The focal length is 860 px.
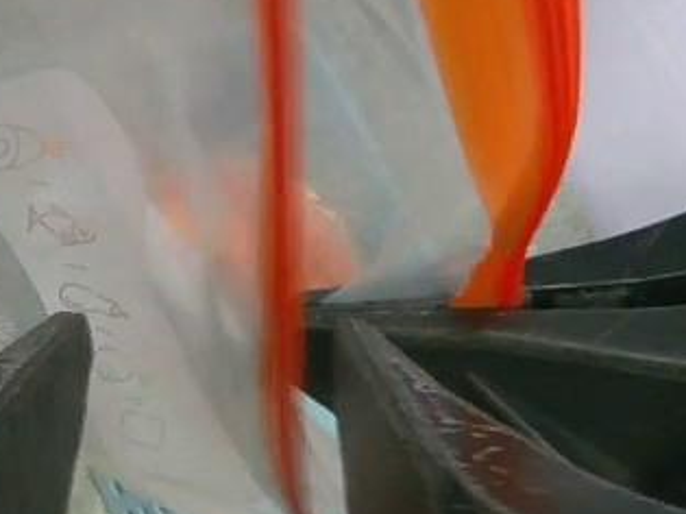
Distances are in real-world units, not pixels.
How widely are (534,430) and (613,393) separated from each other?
0.01 meters

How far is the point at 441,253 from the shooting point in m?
0.16

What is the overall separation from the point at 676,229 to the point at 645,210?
66.4 cm

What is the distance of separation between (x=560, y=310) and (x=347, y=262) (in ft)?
0.14

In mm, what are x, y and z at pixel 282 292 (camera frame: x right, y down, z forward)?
(-12, 7, 167)

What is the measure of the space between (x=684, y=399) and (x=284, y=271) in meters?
0.07

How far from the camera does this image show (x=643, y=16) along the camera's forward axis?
74.6cm

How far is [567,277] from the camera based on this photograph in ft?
0.52

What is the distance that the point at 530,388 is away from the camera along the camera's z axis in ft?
0.51

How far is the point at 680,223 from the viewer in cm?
16.5

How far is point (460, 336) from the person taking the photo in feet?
0.49

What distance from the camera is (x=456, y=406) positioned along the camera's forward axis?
106mm

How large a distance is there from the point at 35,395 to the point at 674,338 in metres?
0.10

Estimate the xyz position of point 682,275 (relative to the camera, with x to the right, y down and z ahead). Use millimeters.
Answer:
(58, 3, 155)

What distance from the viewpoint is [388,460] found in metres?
0.10

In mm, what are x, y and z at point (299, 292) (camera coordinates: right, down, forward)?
(-9, 7, 166)

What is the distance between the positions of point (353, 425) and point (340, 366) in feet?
0.06

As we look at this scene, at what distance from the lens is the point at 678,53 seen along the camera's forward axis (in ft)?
2.42
